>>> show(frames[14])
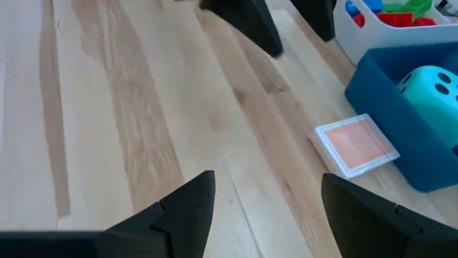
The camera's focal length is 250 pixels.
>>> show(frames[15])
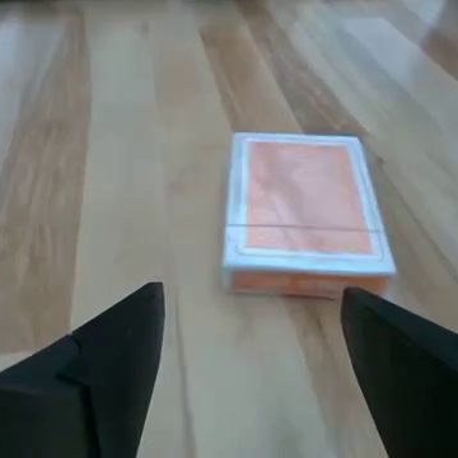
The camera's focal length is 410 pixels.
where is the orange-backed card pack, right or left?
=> right
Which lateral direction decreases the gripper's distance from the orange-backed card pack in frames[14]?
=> right
